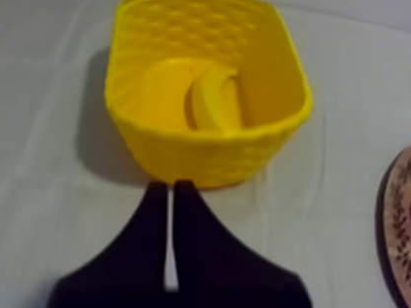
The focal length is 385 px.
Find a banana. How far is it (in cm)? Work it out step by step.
Location: (217, 102)
Edge pixels: (192, 100), (237, 97)
Apparent size = sqrt((237 - 192)^2 + (100 - 97)^2) = 45 px
Actual size ≈ 5.9 cm
Distance from the camera = focal length * actual size / apparent size = 385 * 5.9 / 45 = 50.5 cm
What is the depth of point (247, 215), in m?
0.394
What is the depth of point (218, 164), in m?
0.354
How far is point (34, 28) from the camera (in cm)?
61.5
